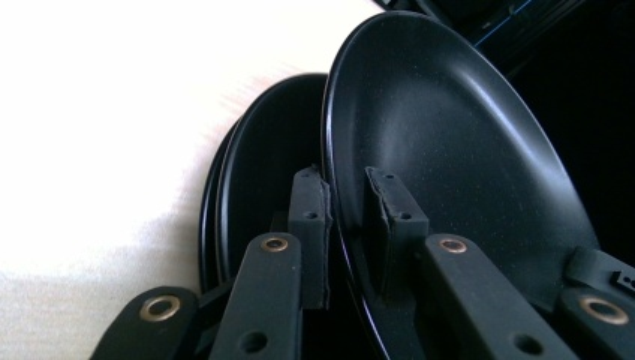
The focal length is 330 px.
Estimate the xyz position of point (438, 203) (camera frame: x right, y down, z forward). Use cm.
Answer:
(6.6, 1.2, 17.7)

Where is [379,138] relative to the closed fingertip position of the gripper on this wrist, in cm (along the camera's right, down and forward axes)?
(2.2, -2.9, 5.2)

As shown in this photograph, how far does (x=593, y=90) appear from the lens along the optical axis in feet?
4.949

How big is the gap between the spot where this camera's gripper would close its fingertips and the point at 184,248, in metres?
0.064

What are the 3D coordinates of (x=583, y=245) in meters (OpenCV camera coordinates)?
(0.165, 0.040, 0.200)

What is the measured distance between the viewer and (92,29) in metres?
0.147

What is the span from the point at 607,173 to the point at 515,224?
1.667 meters

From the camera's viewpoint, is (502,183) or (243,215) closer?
(243,215)

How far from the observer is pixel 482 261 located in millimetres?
64

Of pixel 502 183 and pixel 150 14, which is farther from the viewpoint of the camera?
pixel 502 183

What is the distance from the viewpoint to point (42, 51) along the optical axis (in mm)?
128

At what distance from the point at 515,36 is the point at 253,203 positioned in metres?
2.166

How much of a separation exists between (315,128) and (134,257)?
86 mm

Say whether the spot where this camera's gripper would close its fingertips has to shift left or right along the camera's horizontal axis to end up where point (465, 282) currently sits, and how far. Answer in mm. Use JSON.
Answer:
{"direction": "right", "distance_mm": 17}

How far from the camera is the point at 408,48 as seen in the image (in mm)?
194

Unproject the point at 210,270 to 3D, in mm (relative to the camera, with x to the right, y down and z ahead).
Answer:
(-30, 25, 91)

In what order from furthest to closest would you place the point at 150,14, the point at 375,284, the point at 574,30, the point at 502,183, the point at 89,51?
1. the point at 574,30
2. the point at 502,183
3. the point at 150,14
4. the point at 89,51
5. the point at 375,284

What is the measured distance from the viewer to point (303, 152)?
13.1 centimetres

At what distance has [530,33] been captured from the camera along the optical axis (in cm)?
173.1

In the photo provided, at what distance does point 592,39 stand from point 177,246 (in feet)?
6.875

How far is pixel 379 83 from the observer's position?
0.176 metres

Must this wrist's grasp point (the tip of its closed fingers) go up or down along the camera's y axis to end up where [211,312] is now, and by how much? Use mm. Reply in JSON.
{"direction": "down", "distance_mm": 19}

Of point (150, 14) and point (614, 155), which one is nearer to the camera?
point (150, 14)

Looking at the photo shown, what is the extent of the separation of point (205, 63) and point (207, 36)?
0.024 m

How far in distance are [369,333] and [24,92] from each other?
14.2 cm

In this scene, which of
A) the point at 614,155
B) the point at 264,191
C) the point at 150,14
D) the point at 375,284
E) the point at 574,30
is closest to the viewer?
the point at 375,284

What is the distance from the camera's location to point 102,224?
0.111 m
